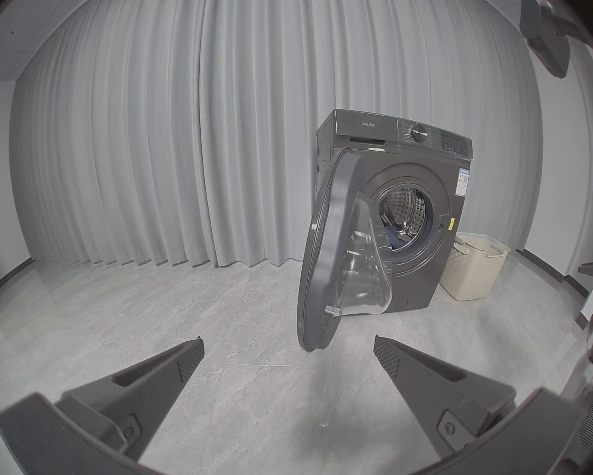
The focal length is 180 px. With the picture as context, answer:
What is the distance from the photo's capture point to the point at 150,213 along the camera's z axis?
107.8 cm

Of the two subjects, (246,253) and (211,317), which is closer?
(211,317)

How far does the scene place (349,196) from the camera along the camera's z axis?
0.850 feet

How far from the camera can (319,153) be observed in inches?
32.22

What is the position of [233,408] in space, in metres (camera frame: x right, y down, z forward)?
(-0.193, 0.547, 0.422)

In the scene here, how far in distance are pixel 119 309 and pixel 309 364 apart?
1.103 meters

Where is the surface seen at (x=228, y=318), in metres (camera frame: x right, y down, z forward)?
(-0.328, 0.392, 0.798)

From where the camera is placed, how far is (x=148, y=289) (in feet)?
3.116

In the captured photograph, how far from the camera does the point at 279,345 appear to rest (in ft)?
2.216

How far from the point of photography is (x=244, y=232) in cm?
115.2

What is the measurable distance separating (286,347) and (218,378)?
290mm

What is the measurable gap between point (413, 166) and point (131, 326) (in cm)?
144.5

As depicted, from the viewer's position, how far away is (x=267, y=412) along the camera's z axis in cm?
42.3

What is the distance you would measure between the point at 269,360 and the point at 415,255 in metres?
0.731

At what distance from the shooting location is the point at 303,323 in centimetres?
24.2

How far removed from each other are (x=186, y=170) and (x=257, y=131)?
491mm

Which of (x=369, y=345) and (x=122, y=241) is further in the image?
(x=122, y=241)

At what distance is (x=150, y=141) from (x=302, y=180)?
99.5 cm

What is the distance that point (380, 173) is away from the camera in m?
0.579

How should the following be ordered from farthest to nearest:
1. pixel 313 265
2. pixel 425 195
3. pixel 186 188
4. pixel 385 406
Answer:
pixel 186 188 → pixel 425 195 → pixel 385 406 → pixel 313 265

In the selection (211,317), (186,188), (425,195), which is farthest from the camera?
(186,188)

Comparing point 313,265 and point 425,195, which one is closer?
point 313,265

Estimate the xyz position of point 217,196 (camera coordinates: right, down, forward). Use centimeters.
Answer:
(-48.6, -26.1, 106.6)
